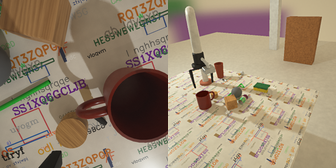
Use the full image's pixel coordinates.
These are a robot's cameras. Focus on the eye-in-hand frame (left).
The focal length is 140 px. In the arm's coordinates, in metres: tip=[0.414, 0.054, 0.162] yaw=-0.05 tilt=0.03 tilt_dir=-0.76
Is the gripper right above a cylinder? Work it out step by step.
Cylinder: pixel (71, 131)
Spot straight below the gripper: (109, 107)
Error right in the picture ≈ -0.054 m
Error up in the picture ≈ -0.023 m
Picture right, in the arm's axes = (cos(yaw), sin(yaw)) = (cos(-0.05), sin(-0.05)) = (0.999, -0.050)
Picture up, in the arm's axes = (-sin(yaw), cos(yaw)) = (0.050, 0.999)
Move = error right * picture right + error up * picture up = -0.054 * (0.999, -0.050) + (-0.023) * (0.050, 0.999) = (-0.055, -0.020) m
Target = tip + move = (0.414, 0.054) + (-0.055, -0.020) = (0.359, 0.034) m
Distance to move = sqrt((-0.055)^2 + (-0.020)^2) = 0.059 m
Lined up (within 0.02 m)? 0.059 >= 0.02, so no
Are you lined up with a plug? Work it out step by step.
Plug: pixel (101, 120)
Spot straight below the gripper: (109, 107)
Error right in the picture ≈ -0.013 m
Error up in the picture ≈ -0.017 m
Picture right, in the arm's axes = (cos(yaw), sin(yaw)) = (cos(-0.05), sin(-0.05)) = (0.999, -0.050)
Picture up, in the arm's axes = (-sin(yaw), cos(yaw)) = (0.050, 0.999)
Move = error right * picture right + error up * picture up = -0.013 * (0.999, -0.050) + (-0.017) * (0.050, 0.999) = (-0.014, -0.016) m
Target = tip + move = (0.414, 0.054) + (-0.014, -0.016) = (0.400, 0.038) m
Distance to move = sqrt((-0.014)^2 + (-0.016)^2) = 0.021 m
Lined up (within 0.02 m)? 0.021 >= 0.02, so no
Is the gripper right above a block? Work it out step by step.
Block: pixel (36, 19)
Spot straight below the gripper: (109, 107)
Error right in the picture ≈ -0.078 m
Error up in the picture ≈ 0.113 m
Picture right, in the arm's axes = (cos(yaw), sin(yaw)) = (cos(-0.05), sin(-0.05)) = (0.999, -0.050)
Picture up, in the arm's axes = (-sin(yaw), cos(yaw)) = (0.050, 0.999)
Move = error right * picture right + error up * picture up = -0.078 * (0.999, -0.050) + 0.113 * (0.050, 0.999) = (-0.072, 0.117) m
Target = tip + move = (0.414, 0.054) + (-0.072, 0.117) = (0.342, 0.171) m
Distance to move = sqrt((-0.072)^2 + 0.117^2) = 0.137 m
Lined up (within 0.02 m)? 0.137 >= 0.02, so no
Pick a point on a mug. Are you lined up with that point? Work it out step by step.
Mug: pixel (137, 104)
Spot straight below the gripper: (109, 107)
Error right in the picture ≈ 0.043 m
Error up in the picture ≈ 0.005 m
Picture right, in the arm's axes = (cos(yaw), sin(yaw)) = (cos(-0.05), sin(-0.05)) = (0.999, -0.050)
Picture up, in the arm's axes = (-sin(yaw), cos(yaw)) = (0.050, 0.999)
Move = error right * picture right + error up * picture up = 0.043 * (0.999, -0.050) + 0.005 * (0.050, 0.999) = (0.043, 0.003) m
Target = tip + move = (0.414, 0.054) + (0.043, 0.003) = (0.457, 0.057) m
Distance to move = sqrt(0.043^2 + 0.003^2) = 0.043 m
Lined up (within 0.02 m)? 0.043 >= 0.02, so no
